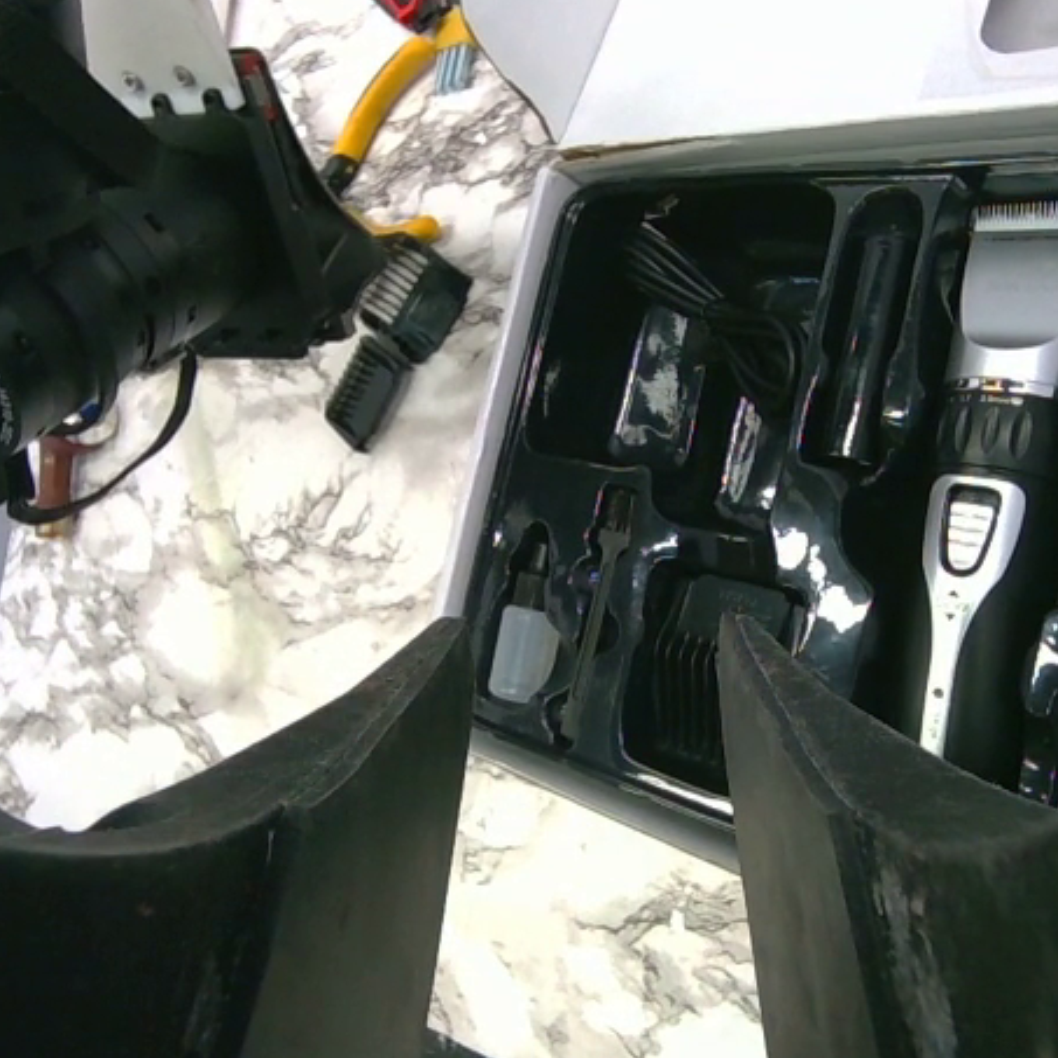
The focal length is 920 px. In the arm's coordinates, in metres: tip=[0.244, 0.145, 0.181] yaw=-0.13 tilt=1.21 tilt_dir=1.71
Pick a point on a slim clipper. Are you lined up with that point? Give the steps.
Slim clipper: at (1040, 288)
Going straight down, the gripper lands at: (862, 674)
Gap right in the image ≈ 0.054 m
Gap up in the image ≈ 0.096 m
Image right, in the arm's axes = (cos(yaw), sin(yaw)) = (cos(-0.13), sin(-0.13)) = (0.992, -0.130)
Image up, in the arm's axes = (-sin(yaw), cos(yaw)) = (0.130, 0.992)
Move = gap right × image right + gap up × image up = 0.054 × (0.992, -0.130) + 0.096 × (0.130, 0.992) = (0.066, 0.088) m
Goal = tip + move = (0.244, 0.145) + (0.066, 0.088) = (0.310, 0.233) m
Length of the move = √(0.066² + 0.088²) = 0.110 m
Lined up (within 0.02 m)? 0.110 ≥ 0.02, so no
